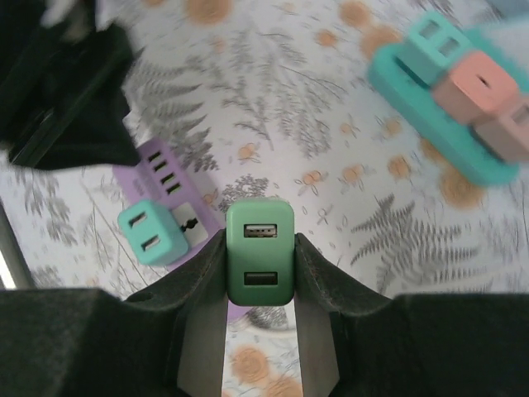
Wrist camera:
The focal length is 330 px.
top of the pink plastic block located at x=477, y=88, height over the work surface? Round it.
about 8 centimeters
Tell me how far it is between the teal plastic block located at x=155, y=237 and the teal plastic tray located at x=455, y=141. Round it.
about 24 centimeters
